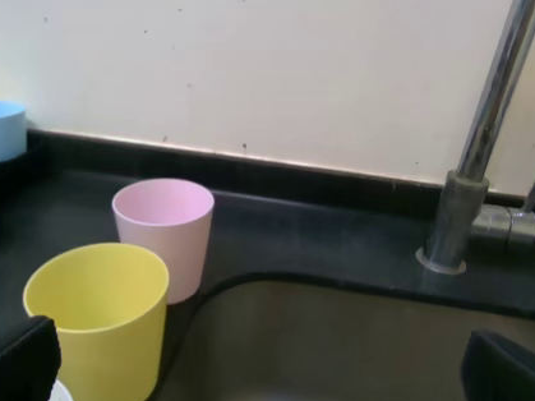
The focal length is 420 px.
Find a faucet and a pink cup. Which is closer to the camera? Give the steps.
Faucet: at (490, 121), depth: about 34.7 cm
Pink cup: at (162, 235), depth: about 29.6 cm
Comparison: 29.6 < 34.7
Closer: pink cup
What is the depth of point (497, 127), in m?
0.35
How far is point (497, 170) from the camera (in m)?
0.47
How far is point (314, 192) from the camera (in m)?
0.49
